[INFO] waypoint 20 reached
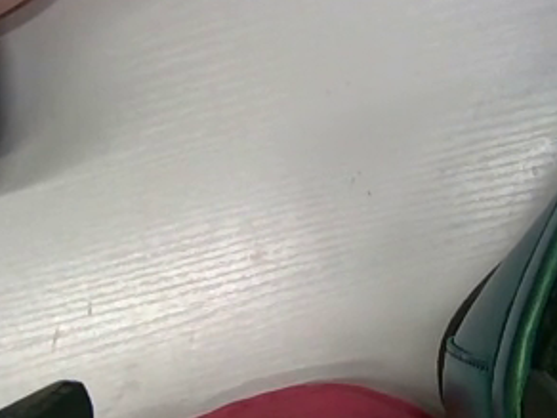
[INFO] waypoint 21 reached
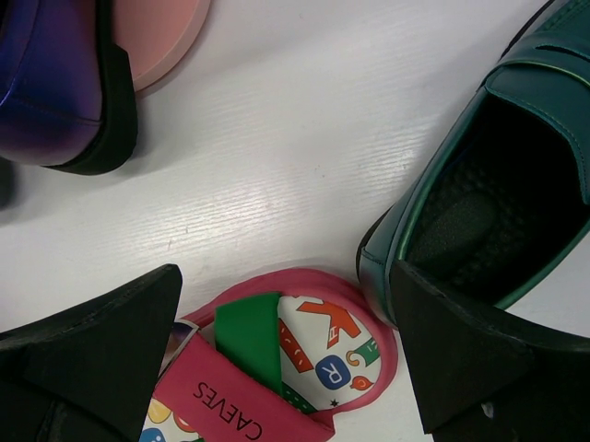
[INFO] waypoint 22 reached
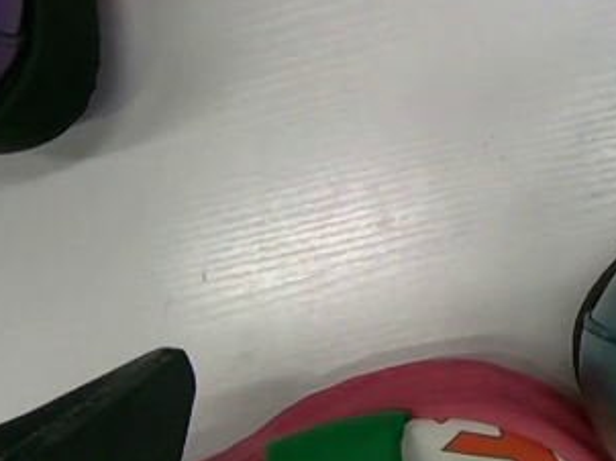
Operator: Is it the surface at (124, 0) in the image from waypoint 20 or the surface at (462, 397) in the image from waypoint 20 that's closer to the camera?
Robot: The surface at (462, 397) in the image from waypoint 20.
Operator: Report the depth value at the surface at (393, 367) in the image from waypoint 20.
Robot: ~264 mm.
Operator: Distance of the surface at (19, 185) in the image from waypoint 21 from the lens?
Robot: ~311 mm.
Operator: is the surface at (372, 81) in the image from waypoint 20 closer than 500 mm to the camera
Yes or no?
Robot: Yes.
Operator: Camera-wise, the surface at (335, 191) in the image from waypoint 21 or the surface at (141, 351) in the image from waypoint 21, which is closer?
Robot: The surface at (141, 351) in the image from waypoint 21.
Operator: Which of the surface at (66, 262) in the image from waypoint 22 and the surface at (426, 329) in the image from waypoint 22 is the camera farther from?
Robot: The surface at (66, 262) in the image from waypoint 22.
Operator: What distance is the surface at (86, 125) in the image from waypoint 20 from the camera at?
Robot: ~298 mm.
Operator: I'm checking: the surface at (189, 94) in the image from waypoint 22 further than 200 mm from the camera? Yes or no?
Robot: Yes.
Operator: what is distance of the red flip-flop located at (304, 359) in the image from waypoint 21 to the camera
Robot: ~243 mm.
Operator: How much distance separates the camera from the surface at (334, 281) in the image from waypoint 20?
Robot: ~271 mm.
